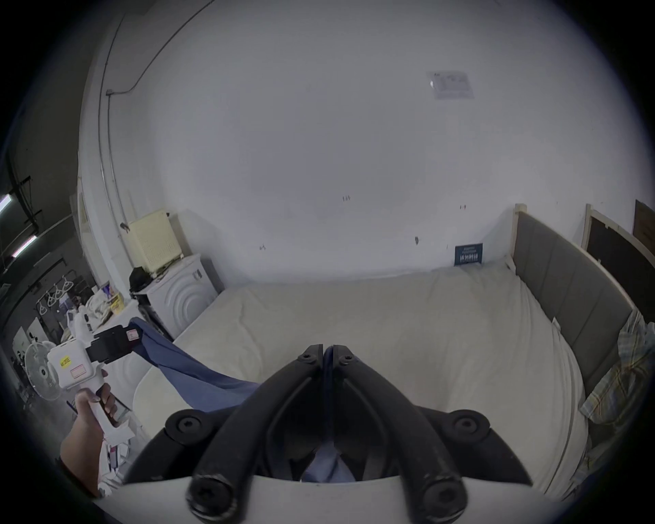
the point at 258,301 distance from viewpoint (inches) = 45
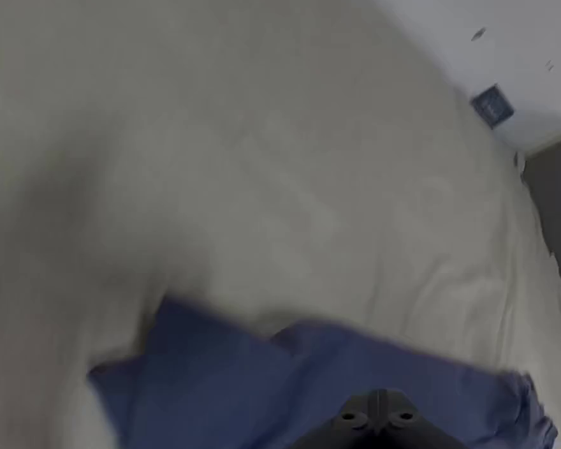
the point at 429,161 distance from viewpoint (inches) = 22
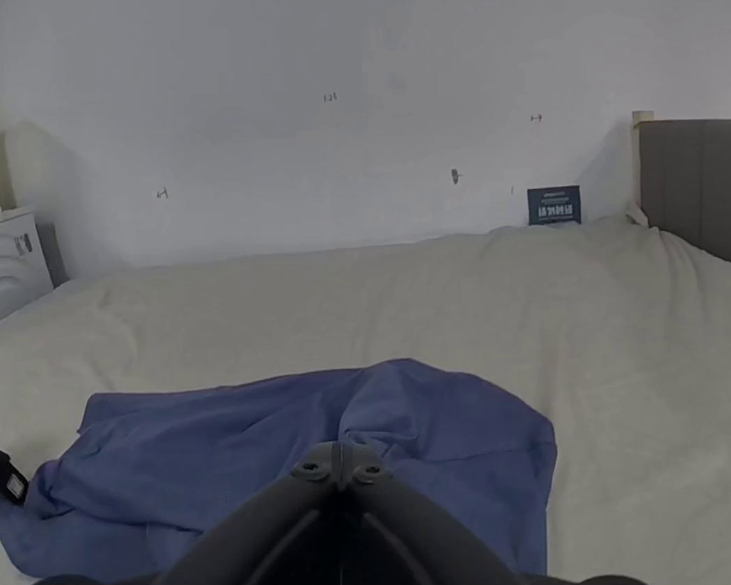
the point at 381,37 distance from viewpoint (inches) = 39
